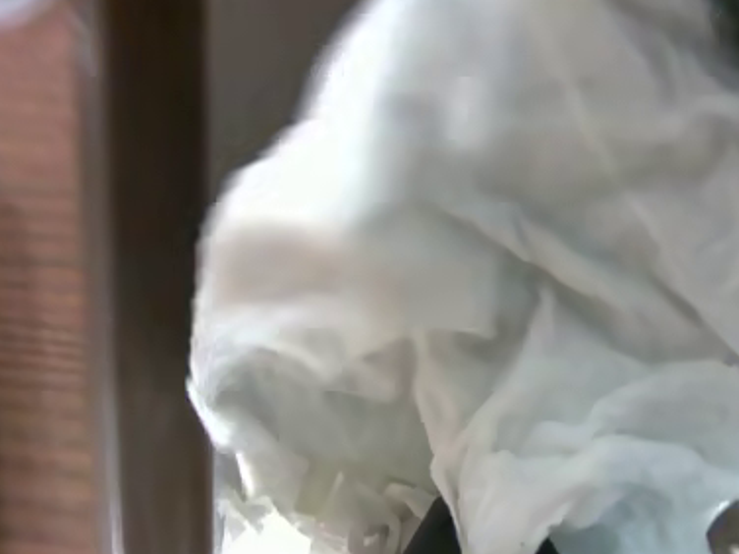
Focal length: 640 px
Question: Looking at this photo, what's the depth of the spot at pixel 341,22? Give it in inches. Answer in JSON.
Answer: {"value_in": 4.5}

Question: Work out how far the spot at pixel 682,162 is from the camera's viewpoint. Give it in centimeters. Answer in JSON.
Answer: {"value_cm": 9.4}

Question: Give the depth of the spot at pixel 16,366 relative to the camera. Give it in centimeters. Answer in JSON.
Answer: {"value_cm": 13.4}

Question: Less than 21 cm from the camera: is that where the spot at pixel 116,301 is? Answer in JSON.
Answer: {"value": true}

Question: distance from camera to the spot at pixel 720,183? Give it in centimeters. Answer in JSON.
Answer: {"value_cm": 9.4}

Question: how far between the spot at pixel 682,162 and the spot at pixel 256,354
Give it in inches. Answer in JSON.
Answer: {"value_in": 2.9}

